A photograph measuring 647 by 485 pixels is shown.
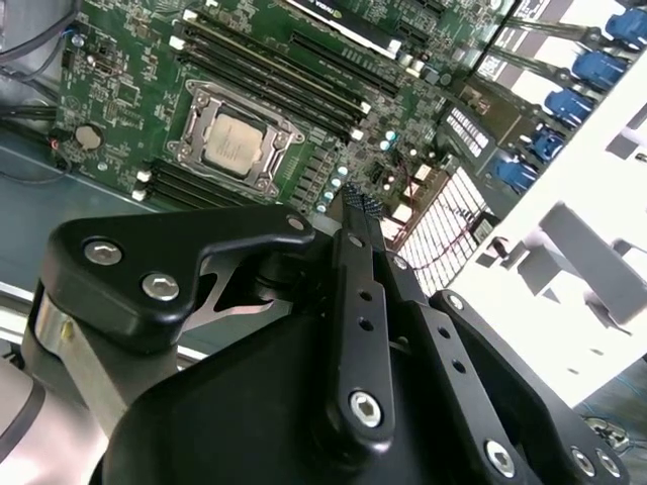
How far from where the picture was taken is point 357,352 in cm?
7.3

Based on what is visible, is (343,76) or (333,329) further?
(343,76)

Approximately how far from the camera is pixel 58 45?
31.2 cm

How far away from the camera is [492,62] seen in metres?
0.298

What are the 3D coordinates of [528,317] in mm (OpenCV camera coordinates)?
(238, 89, 459)

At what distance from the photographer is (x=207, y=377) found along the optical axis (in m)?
0.064

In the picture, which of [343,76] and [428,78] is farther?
[343,76]

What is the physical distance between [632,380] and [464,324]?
83.86 inches

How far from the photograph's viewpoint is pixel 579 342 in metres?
0.476

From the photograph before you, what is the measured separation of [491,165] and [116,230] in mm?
208

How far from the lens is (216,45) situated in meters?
0.296

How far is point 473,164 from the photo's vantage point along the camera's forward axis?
9.46 inches

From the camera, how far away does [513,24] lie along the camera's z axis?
28.1 centimetres

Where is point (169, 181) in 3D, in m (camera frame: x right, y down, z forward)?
(-0.136, -0.053, 0.356)

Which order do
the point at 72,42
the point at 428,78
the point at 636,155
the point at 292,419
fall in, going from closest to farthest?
the point at 292,419
the point at 428,78
the point at 72,42
the point at 636,155

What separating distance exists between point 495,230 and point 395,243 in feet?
0.487

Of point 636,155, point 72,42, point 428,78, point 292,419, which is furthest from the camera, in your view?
point 636,155

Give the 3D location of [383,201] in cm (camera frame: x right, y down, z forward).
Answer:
(5.6, -3.5, 36.2)

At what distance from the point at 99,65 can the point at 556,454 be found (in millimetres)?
356

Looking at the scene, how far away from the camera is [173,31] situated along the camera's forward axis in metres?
0.281

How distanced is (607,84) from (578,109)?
1.5cm

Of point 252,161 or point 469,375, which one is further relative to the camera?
point 252,161

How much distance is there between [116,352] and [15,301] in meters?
0.227
